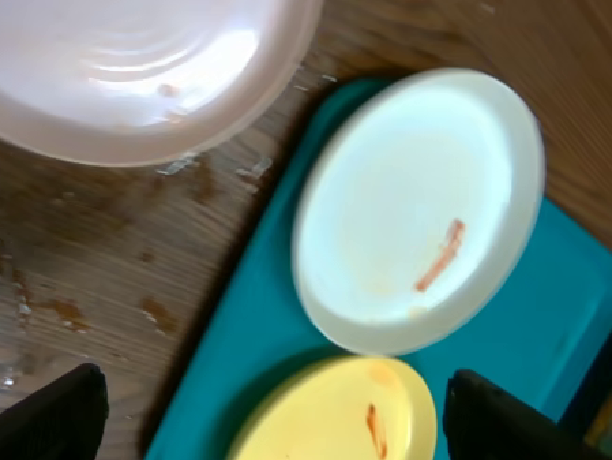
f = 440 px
Report the point-to-point distance between the pale yellow plate at pixel column 335, row 421 and the turquoise tray at pixel column 248, row 381. Report lengths in centimeters. Answer: 8.2
Does the camera see the turquoise tray at pixel column 248, row 381 from a shorter distance than the clean white plate at pixel column 85, row 52? Answer: No
Find the real distance, not the image one, between the spot at pixel column 149, row 101 and the clean white plate at pixel column 85, row 52. Report lengths in centimeters. Answer: 3.3
